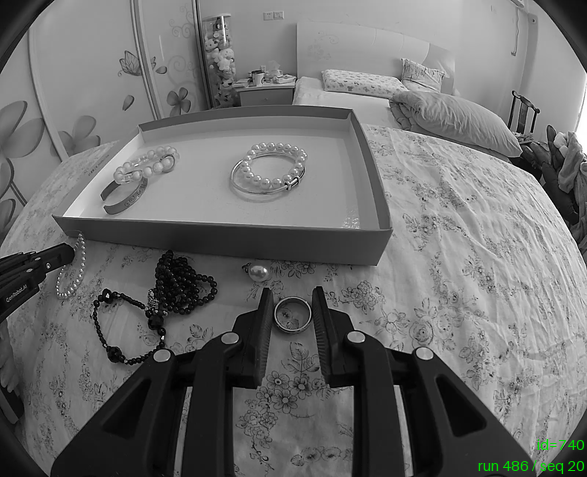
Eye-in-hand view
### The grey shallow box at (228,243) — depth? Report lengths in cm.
13.4

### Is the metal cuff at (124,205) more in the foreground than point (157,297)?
no

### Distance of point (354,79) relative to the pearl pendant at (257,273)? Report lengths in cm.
176.0

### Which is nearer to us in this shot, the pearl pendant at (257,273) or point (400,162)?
pearl pendant at (257,273)

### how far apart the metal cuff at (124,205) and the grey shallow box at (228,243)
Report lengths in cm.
14.6

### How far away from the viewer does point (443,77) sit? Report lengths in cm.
134.0

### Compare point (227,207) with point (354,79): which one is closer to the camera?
point (227,207)

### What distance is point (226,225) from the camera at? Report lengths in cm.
12.0

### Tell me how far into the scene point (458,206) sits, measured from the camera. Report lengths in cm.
18.0

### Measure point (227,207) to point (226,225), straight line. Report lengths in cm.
6.6

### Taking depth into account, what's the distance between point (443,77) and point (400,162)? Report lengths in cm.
219.2

